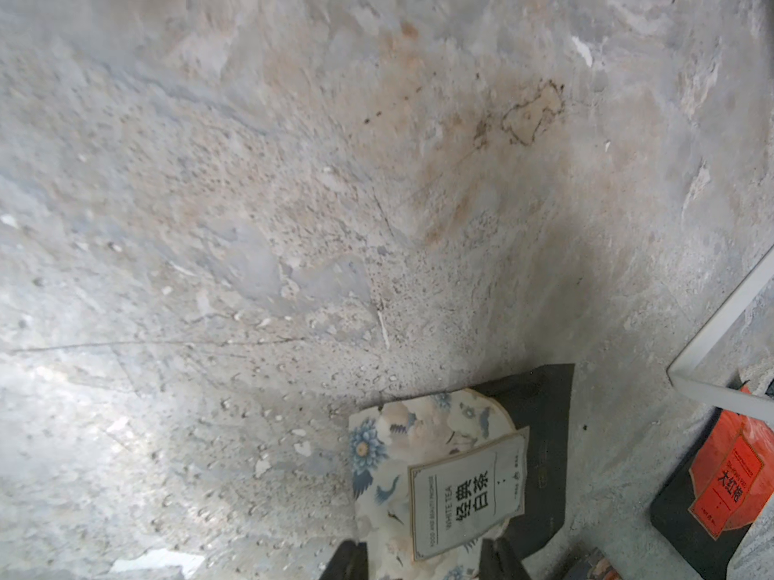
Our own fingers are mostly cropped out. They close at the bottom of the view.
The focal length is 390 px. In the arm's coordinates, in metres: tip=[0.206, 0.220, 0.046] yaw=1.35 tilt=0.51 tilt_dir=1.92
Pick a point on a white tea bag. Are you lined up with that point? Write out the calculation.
White tea bag: at (451, 475)
Spot straight below the gripper: (367, 475)
Gap right in the image ≈ 0.032 m
Gap up in the image ≈ -0.007 m
Image right, in the arm's axes = (cos(yaw), sin(yaw)) = (cos(1.35), sin(1.35)) = (0.219, 0.976)
Image up, in the arm's axes = (-sin(yaw), cos(yaw)) = (-0.976, 0.219)
Move = gap right × image right + gap up × image up = 0.032 × (0.219, 0.976) + (-0.007) × (-0.976, 0.219) = (0.014, 0.030) m
Target = tip + move = (0.206, 0.220) + (0.014, 0.030) = (0.220, 0.250) m
Distance to move = √(0.014² + 0.030²) = 0.033 m
Lined up (within 0.02 m)? 0.033 ≥ 0.02, so no
